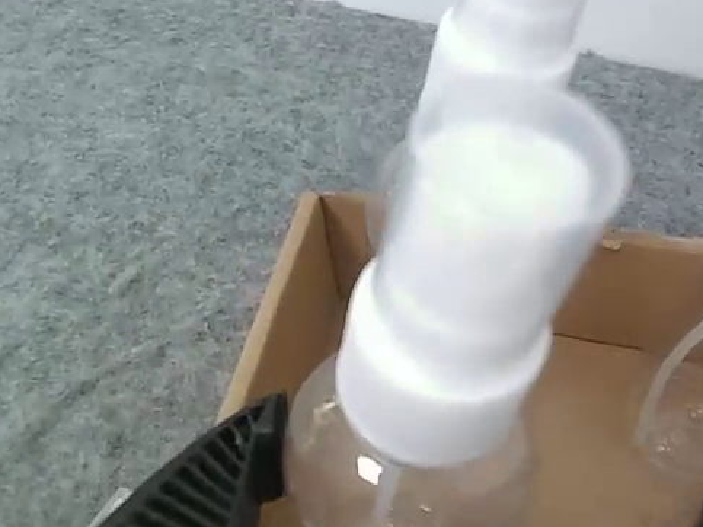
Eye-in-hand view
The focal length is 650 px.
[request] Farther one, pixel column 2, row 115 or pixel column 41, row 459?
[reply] pixel column 2, row 115
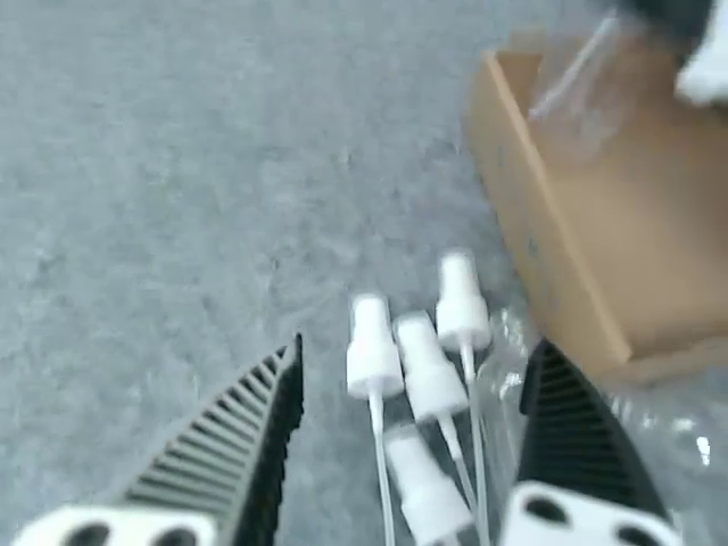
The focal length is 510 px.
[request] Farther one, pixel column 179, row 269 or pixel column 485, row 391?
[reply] pixel column 179, row 269
